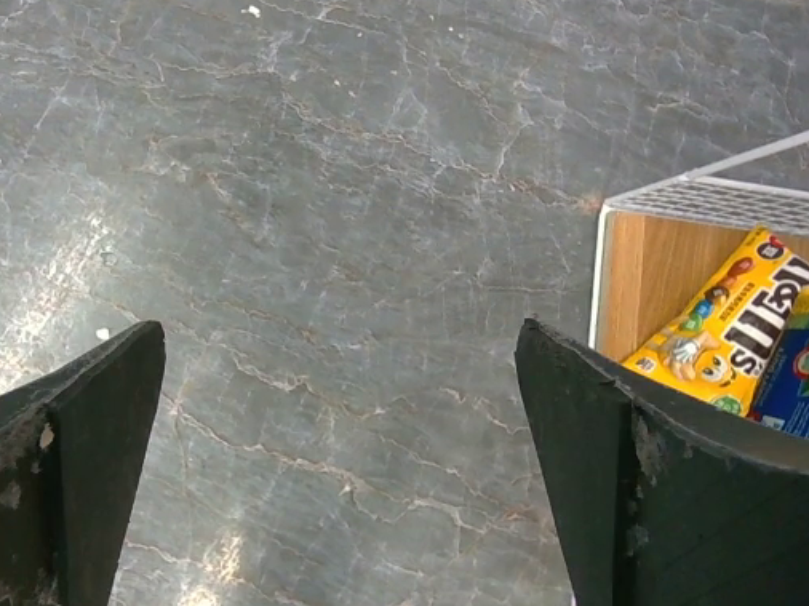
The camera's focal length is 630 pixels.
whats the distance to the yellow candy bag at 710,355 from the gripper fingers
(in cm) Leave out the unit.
26.7
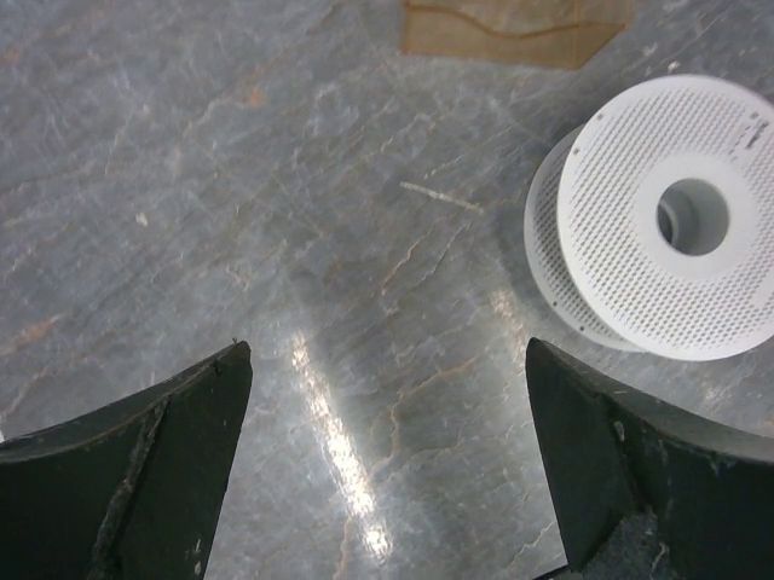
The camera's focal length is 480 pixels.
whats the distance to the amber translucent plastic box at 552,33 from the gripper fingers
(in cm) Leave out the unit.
30.2
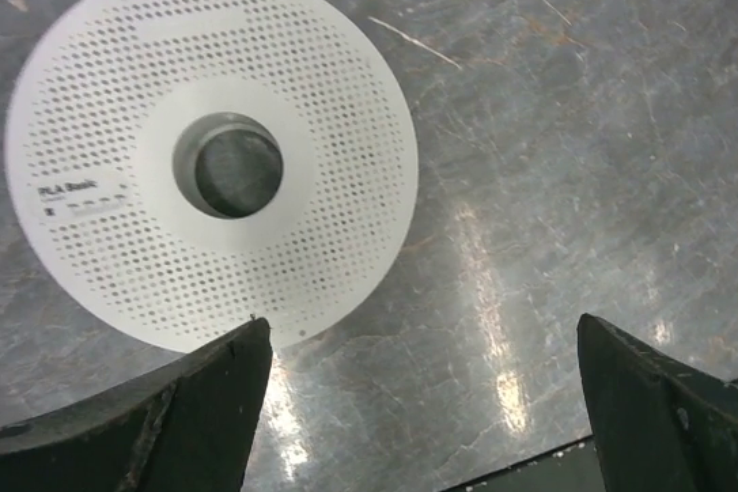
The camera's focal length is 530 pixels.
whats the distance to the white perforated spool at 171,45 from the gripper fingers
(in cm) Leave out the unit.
21.0
